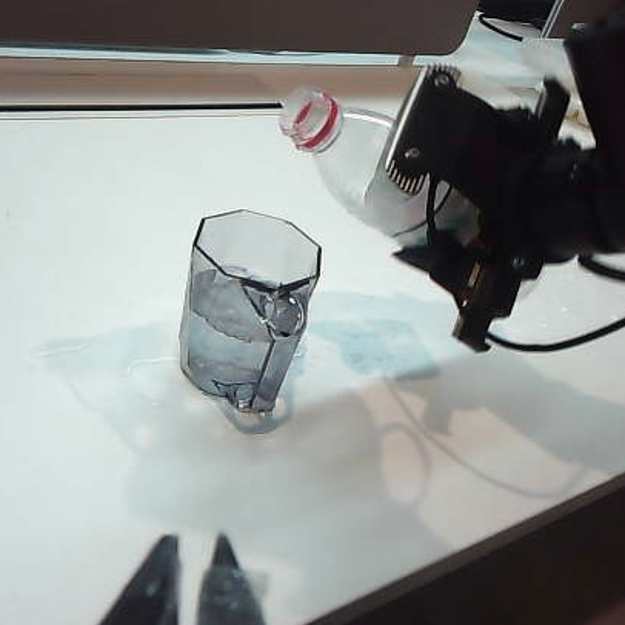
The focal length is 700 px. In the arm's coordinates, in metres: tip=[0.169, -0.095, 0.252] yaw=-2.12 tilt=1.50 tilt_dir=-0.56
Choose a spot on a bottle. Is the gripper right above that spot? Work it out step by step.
Bottle: at (351, 167)
Spot straight below the gripper: below the picture
Offset right in the picture ≈ 0.072 m
Offset up in the picture ≈ 0.328 m
Picture right, in the arm's axes = (cos(yaw), sin(yaw)) = (cos(-2.12), sin(-2.12)) = (-0.522, -0.853)
Picture up, in the arm's axes = (-sin(yaw), cos(yaw)) = (0.853, -0.522)
Move = offset right × picture right + offset up × picture up = 0.072 × (-0.522, -0.853) + 0.328 × (0.853, -0.522) = (0.242, -0.233) m
New position = tip + move = (0.169, -0.095) + (0.242, -0.233) = (0.411, -0.328) m
Distance to move = √(0.242² + (-0.233)²) = 0.336 m
Lined up (within 0.02 m)? 0.336 ≥ 0.02, so no
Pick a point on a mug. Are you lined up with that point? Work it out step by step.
Mug: at (248, 305)
Spot straight below the gripper: below the picture
Offset right in the picture ≈ 0.024 m
Offset up in the picture ≈ 0.271 m
Picture right, in the arm's axes = (cos(yaw), sin(yaw)) = (cos(-2.12), sin(-2.12)) = (-0.522, -0.853)
Picture up, in the arm's axes = (-sin(yaw), cos(yaw)) = (0.853, -0.522)
Move = offset right × picture right + offset up × picture up = 0.024 × (-0.522, -0.853) + 0.271 × (0.853, -0.522) = (0.219, -0.162) m
New position = tip + move = (0.169, -0.095) + (0.219, -0.162) = (0.388, -0.257) m
Distance to move = √(0.219² + (-0.162)²) = 0.272 m
Lined up (within 0.02 m)? 0.272 ≥ 0.02, so no
